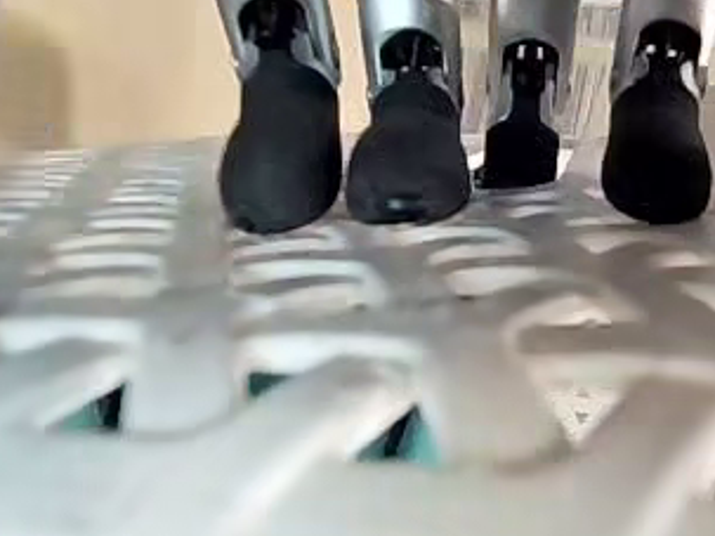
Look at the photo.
The photo places the spot at (x=621, y=232) at a depth of 9 centimetres.
The photo places the lattice wall at pixel (x=215, y=395) at a depth of 6 centimetres.
The photo places the spot at (x=685, y=397) at a depth of 5 centimetres.
